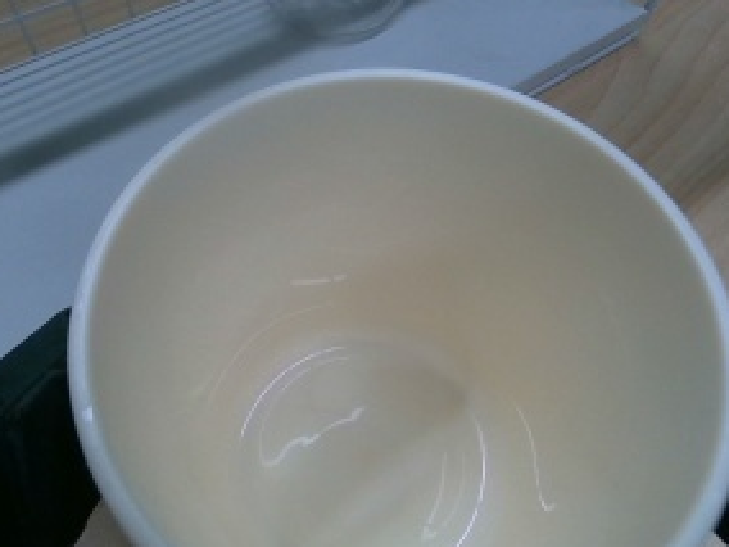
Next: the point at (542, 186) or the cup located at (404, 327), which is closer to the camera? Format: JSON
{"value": "point at (542, 186)"}

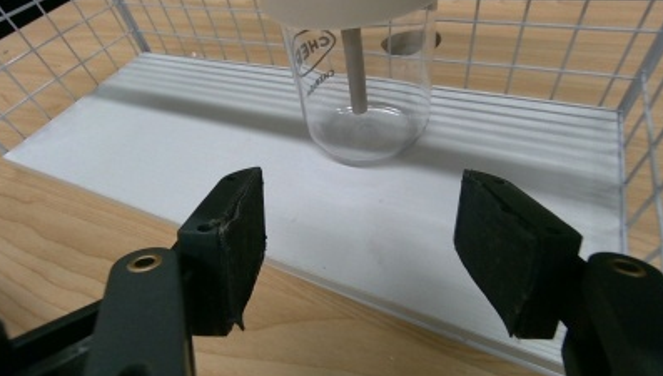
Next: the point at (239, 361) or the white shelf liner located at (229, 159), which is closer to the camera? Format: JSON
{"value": "point at (239, 361)"}

